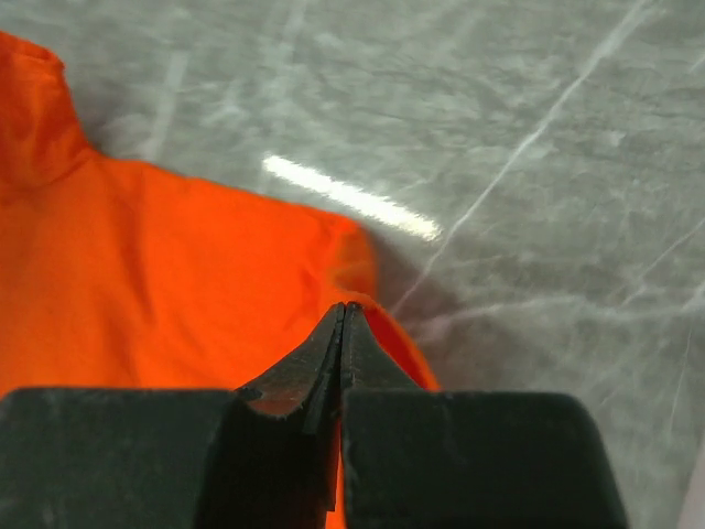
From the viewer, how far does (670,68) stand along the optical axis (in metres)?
0.227

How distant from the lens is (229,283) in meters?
0.304

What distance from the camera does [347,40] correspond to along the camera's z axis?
29.2 cm

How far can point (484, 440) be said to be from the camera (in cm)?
3.2

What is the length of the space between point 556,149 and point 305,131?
16.2 cm

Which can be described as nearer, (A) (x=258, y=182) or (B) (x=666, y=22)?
(B) (x=666, y=22)

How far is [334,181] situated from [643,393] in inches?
8.58

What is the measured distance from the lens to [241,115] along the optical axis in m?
0.320

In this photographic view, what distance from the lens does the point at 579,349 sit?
0.777 feet

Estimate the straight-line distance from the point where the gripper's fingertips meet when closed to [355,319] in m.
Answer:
0.020

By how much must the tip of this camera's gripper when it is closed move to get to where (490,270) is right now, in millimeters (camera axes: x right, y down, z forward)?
(81, -14, 105)

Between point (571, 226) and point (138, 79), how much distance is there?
0.351 meters

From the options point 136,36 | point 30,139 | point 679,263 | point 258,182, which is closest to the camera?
point 679,263

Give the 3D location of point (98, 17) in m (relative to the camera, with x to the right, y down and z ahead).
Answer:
(-0.231, -0.216, 0.377)

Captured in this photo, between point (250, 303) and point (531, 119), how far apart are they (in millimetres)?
212

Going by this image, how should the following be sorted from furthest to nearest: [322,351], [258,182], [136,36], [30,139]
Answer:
[136,36] → [30,139] → [258,182] → [322,351]

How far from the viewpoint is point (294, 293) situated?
284 mm

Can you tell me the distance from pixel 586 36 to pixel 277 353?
0.265 metres

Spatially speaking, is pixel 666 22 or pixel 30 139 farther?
pixel 30 139

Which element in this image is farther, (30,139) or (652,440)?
(30,139)

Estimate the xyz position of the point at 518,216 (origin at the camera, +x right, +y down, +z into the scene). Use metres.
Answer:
(0.091, -0.026, 0.251)

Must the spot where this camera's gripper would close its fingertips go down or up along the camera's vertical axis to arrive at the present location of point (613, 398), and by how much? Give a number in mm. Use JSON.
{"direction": "down", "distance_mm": 55}

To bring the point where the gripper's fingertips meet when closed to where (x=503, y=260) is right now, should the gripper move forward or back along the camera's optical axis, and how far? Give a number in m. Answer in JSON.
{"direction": "forward", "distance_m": 0.103}

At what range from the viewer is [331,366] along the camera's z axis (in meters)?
0.094

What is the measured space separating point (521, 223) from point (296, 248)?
0.140 m

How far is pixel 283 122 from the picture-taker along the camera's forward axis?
1.008 ft

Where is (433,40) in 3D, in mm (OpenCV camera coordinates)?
(46, -140, 272)
